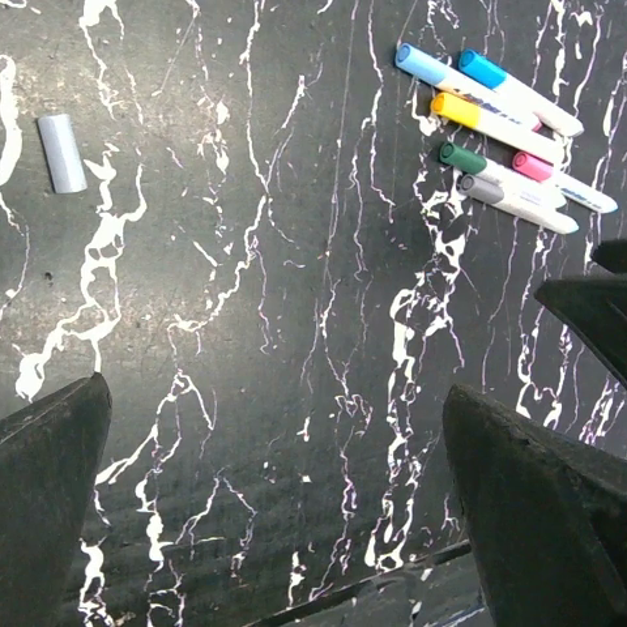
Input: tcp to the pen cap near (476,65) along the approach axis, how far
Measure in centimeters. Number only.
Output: 23.8
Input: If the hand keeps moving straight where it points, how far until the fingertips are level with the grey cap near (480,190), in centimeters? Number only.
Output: 20.5
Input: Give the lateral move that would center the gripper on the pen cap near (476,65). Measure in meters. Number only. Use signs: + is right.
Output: +0.113
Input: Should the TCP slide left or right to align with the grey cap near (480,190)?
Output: right
